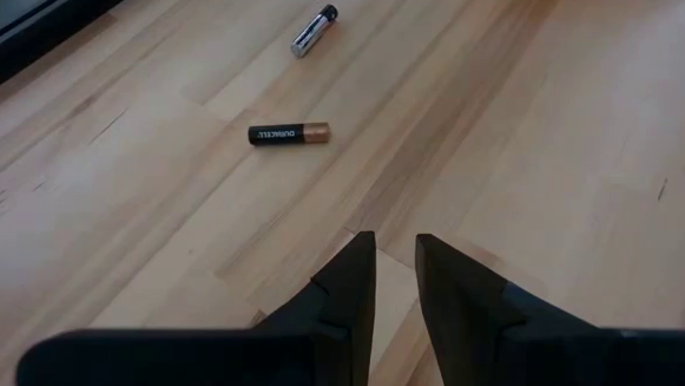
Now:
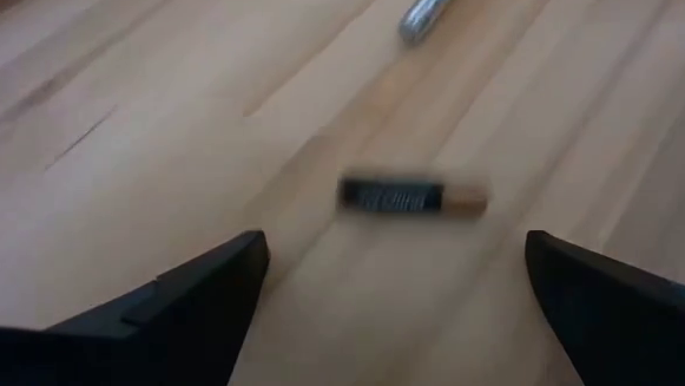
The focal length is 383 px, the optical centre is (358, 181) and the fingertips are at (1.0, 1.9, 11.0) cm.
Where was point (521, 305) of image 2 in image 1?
[342, 191]
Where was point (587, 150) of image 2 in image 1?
[388, 110]
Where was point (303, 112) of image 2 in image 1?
[236, 100]
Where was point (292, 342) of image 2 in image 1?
[217, 220]
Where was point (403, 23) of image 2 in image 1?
[292, 43]
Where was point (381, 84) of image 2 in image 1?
[280, 79]
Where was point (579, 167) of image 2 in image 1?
[382, 118]
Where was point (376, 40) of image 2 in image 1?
[279, 55]
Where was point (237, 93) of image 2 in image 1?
[198, 94]
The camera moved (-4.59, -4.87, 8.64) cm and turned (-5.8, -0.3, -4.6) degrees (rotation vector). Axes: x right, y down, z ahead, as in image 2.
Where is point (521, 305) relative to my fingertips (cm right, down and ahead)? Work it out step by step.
In image 1: (342, 191)
Lens distortion: small
Without the rotation = (342, 191) rotated by (5.8, 0.3, 4.6) degrees = (345, 151)
Disparity in x = 345 - 521 = -176 px
Pixels from centre = 345 - 358 = -13 px
Depth = (focal length * move right - pixels from centre * move ahead) / disparity = (383 * (-4.59) - (-13) * 8.64) / (-176) = (-1757.97 - (-112.32)) / (-176) = -1645.65 / (-176) = 9.4 cm
Right of the camera = (x - centre x) * depth / focal length = (521 - 358) * 9.4 / 383 = 4.0 cm
Down from the camera = (y - centre y) * depth / focal length = (305 - 181) * 9.4 / 383 = 3.0 cm
Offset = (right, down, depth) - fingertips = (4.0, 3.0, 9.4) - (1.0, 1.9, 11.0) = (3.0, 1.1, -1.6) cm
Between the fingers? maybe
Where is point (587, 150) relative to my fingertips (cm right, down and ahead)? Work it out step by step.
In image 1: (388, 110)
Lens distortion: small
Without the rotation = (388, 110) rotated by (5.8, 0.3, 4.6) degrees = (398, 72)
Disparity in x = 398 - 587 = -189 px
Pixels from centre = 398 - 358 = 40 px
Depth = (focal length * move right - pixels from centre * move ahead) / disparity = (383 * (-4.59) - 40 * 8.64) / (-189) = (-1757.97 - 345.6) / (-189) = -2103.57 / (-189) = 11.1 cm
Right of the camera = (x - centre x) * depth / focal length = (587 - 358) * 11.1 / 383 = 6.6 cm
Down from the camera = (y - centre y) * depth / focal length = (150 - 181) * 11.1 / 383 = -0.9 cm
Offset = (right, down, depth) - fingertips = (6.6, -0.9, 11.1) - (1.0, 1.9, 11.0) = (5.6, -2.8, 0.1) cm
Between the fingers? no
